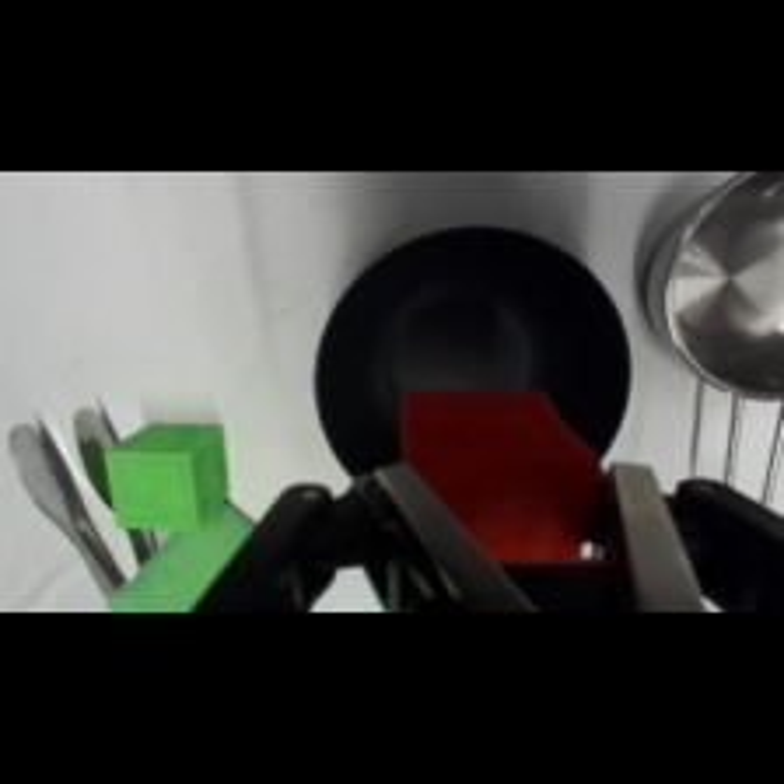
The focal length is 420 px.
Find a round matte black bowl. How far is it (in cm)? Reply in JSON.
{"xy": [463, 309], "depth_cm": 28.5}
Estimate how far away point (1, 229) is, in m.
0.292
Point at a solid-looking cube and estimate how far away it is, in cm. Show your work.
Location: (166, 477)
Edges: (166, 425), (166, 530)
Apparent size = 530 - 425 = 105 px
True size: about 7.3 cm
Distance = focal length * true size / apparent size = 420 * 7.3 / 105 = 29.2 cm
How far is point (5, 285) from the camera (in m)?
0.302
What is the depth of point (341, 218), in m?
0.279
